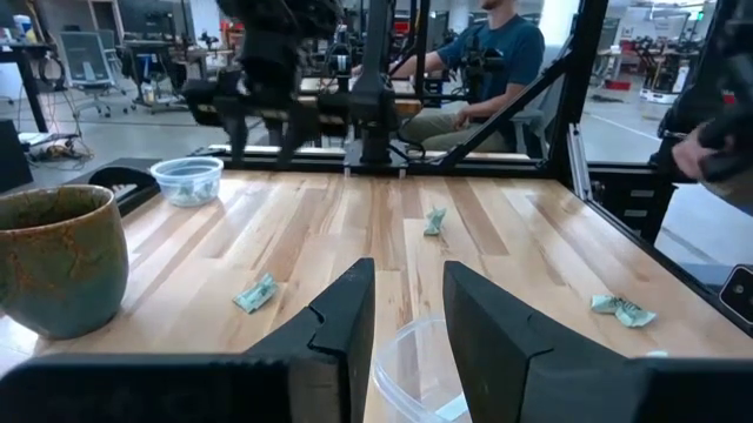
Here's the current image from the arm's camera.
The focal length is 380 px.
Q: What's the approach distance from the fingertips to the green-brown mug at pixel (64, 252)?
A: 6.3 in
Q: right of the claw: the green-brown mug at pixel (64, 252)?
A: no
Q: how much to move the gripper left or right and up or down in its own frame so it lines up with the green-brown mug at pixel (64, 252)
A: left 9.8 in; down 2.7 in
